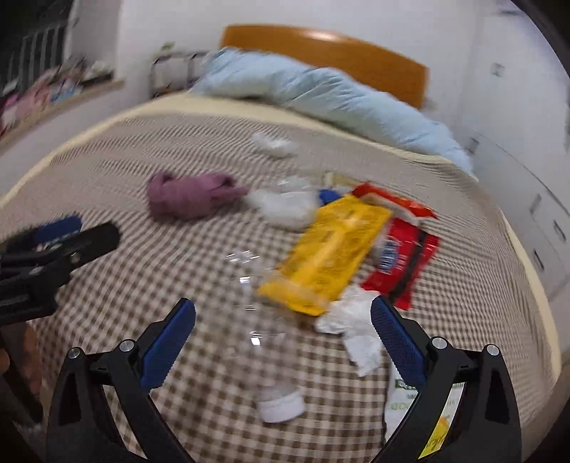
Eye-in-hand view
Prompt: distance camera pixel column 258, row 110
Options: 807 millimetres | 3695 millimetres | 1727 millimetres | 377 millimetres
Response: 807 millimetres

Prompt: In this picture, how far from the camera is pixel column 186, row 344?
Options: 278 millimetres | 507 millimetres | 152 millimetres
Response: 152 millimetres

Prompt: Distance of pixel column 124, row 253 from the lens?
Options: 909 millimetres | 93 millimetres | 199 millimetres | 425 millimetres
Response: 199 millimetres

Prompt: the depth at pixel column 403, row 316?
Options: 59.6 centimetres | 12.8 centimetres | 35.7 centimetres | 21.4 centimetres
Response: 21.4 centimetres

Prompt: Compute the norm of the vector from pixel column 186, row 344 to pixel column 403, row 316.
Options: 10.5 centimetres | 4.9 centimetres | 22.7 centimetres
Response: 22.7 centimetres

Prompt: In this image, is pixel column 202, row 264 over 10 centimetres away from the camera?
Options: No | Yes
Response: Yes

